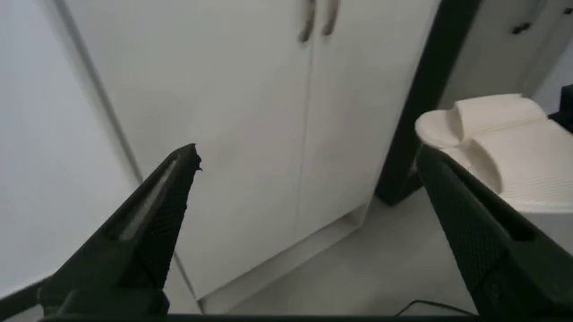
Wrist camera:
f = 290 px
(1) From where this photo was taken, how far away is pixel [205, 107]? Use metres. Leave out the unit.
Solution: 0.287
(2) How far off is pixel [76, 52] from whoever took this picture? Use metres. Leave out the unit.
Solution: 0.200
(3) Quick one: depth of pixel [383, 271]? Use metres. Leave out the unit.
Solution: 0.750
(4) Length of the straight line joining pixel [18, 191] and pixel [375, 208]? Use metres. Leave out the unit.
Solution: 0.813
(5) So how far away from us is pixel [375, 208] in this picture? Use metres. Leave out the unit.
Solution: 0.873
